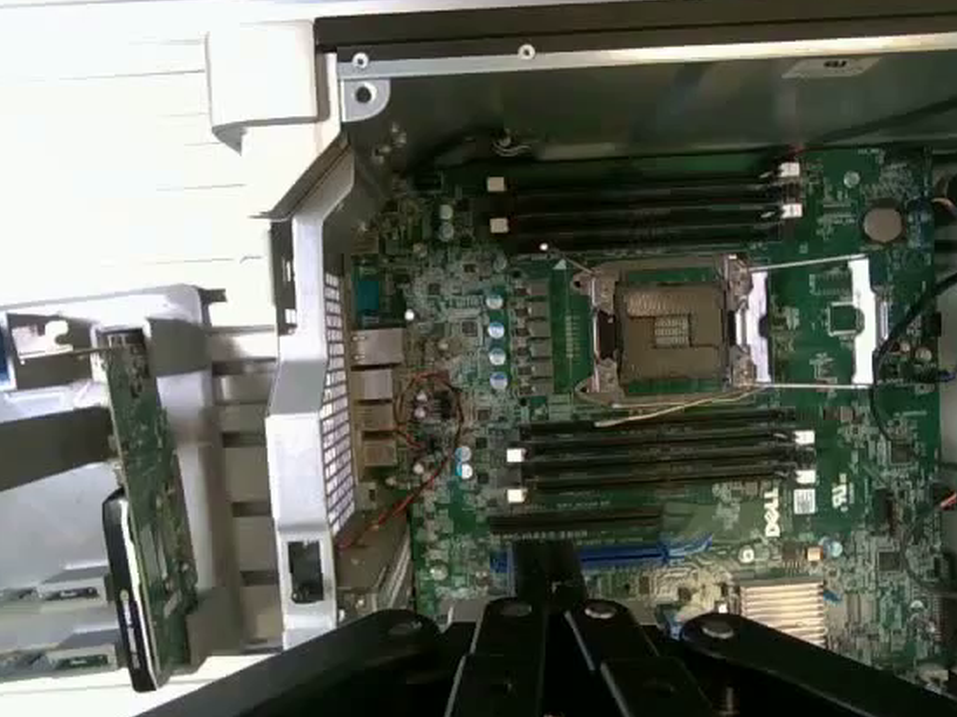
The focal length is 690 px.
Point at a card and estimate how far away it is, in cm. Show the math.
Pixel: (151, 488)
Edges: (117, 331), (168, 678)
Size in the image = sqrt((168 - 117)^2 + (678 - 331)^2) = 351 px
Real size: about 16.7 cm
Distance = focal length * real size / size in the image = 690 * 16.7 / 351 = 32.8 cm
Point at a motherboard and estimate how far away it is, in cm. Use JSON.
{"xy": [666, 346], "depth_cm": 36.0}
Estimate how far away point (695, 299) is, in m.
0.359
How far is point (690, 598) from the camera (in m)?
0.368
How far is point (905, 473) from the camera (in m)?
0.367
